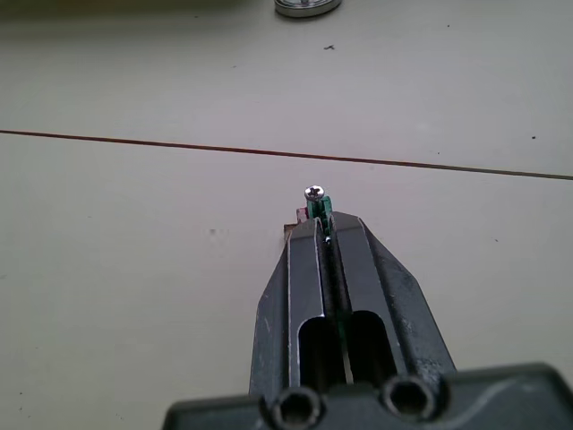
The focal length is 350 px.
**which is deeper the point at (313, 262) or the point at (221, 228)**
The point at (221, 228).

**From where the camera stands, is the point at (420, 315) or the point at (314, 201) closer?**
The point at (420, 315).

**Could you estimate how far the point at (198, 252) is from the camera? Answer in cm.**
13.2 centimeters.

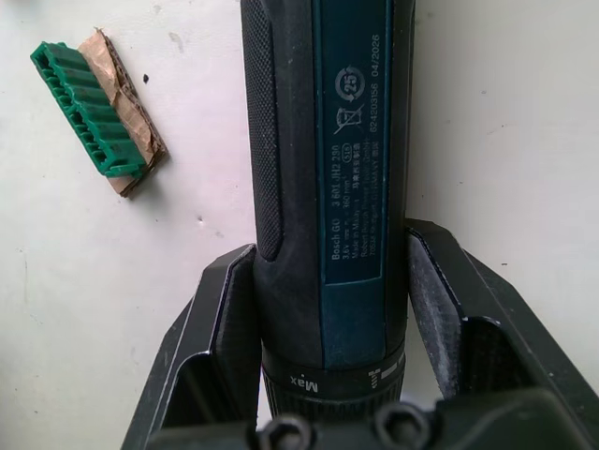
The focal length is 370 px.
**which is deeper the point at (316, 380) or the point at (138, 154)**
The point at (138, 154).

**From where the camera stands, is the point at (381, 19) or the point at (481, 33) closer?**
The point at (381, 19).

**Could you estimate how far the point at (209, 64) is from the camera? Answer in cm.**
10.4 centimeters.

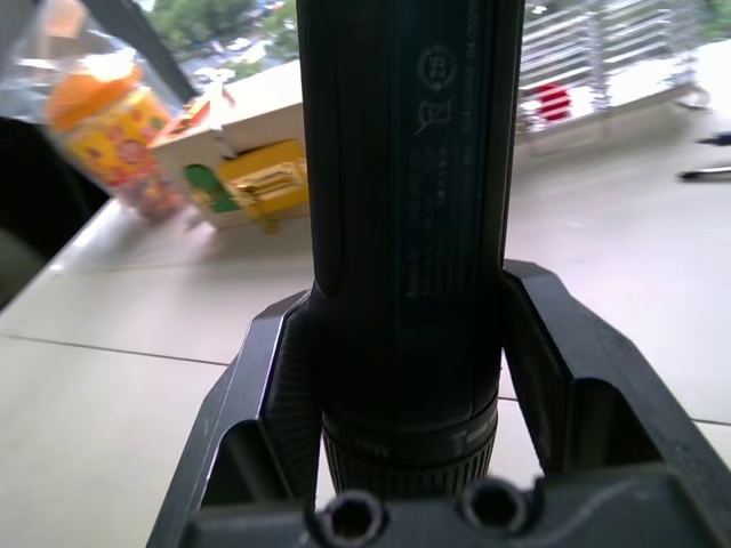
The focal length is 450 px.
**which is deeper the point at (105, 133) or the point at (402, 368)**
The point at (105, 133).

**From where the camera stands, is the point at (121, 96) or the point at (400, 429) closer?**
The point at (400, 429).

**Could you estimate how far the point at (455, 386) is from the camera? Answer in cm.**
7.8 centimeters.

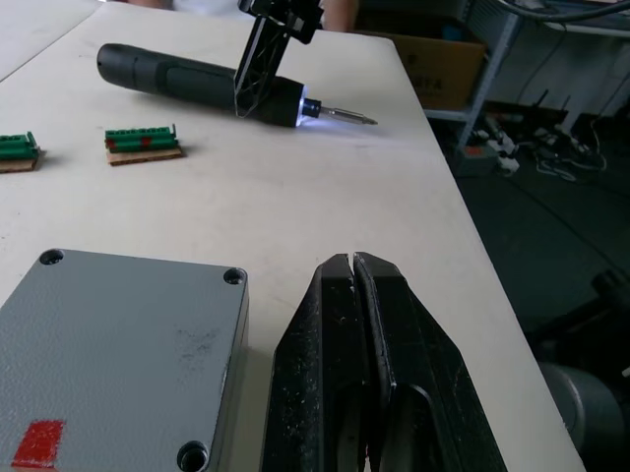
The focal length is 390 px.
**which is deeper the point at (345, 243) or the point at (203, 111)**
The point at (203, 111).

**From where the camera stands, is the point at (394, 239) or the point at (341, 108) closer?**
The point at (394, 239).

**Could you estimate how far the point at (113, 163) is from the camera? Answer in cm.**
27.2 centimeters.

